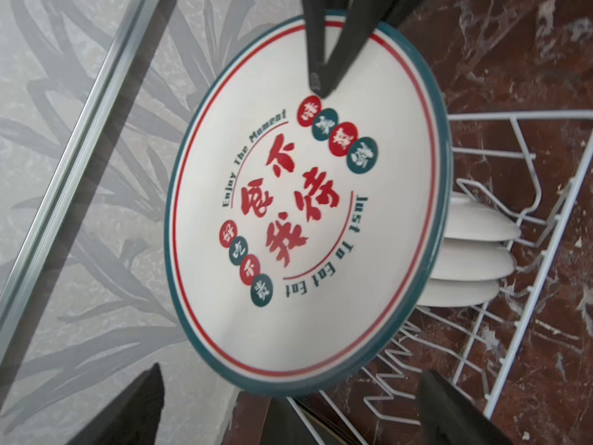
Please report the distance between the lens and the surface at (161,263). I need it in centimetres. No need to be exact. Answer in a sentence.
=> From where the picture was taken, the surface at (161,263) is about 52 cm away.
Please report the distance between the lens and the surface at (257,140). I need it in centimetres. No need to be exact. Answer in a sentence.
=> From where the picture was taken, the surface at (257,140) is about 21 cm away.
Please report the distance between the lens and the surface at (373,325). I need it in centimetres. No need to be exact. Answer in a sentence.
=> From where the picture was taken, the surface at (373,325) is about 13 cm away.
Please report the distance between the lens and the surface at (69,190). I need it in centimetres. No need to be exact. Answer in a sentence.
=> From where the picture was taken, the surface at (69,190) is about 40 cm away.
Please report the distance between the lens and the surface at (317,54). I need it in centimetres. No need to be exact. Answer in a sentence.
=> From where the picture was taken, the surface at (317,54) is about 17 cm away.
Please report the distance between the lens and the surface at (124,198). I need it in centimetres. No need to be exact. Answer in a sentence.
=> From where the picture was taken, the surface at (124,198) is about 48 cm away.
